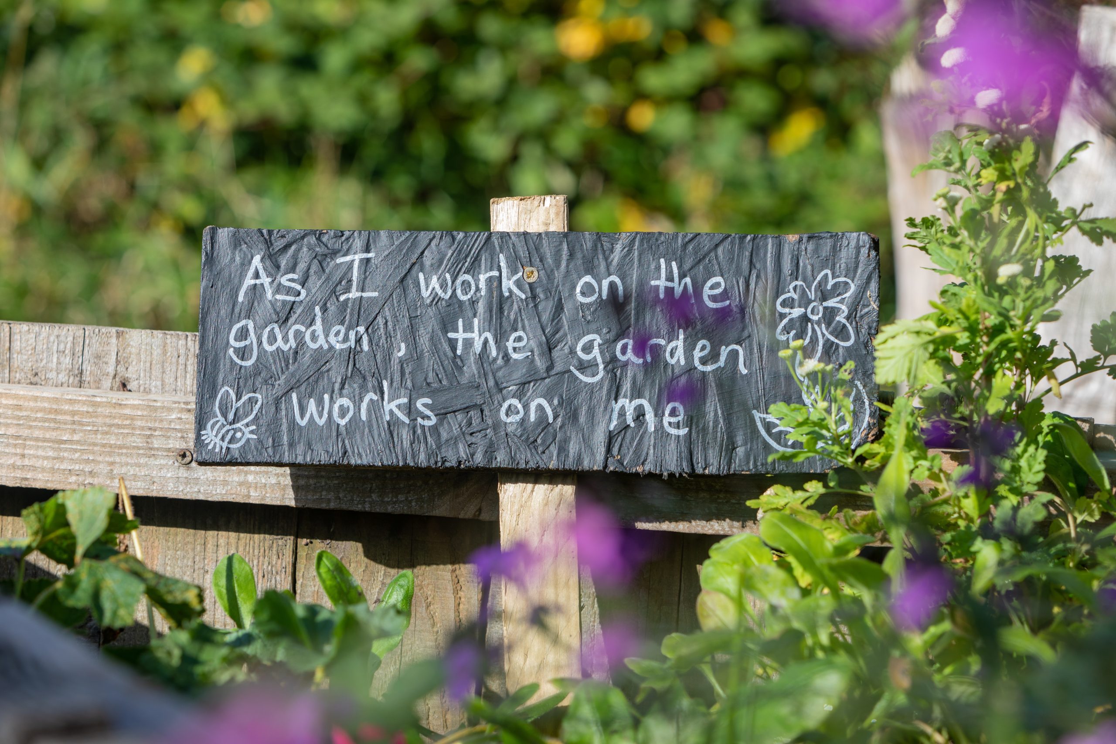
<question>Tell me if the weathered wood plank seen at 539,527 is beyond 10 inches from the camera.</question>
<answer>Yes</answer>
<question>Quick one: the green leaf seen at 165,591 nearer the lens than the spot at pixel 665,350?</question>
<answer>Yes</answer>
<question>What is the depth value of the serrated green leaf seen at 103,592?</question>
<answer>Depth: 28.3 inches.</answer>
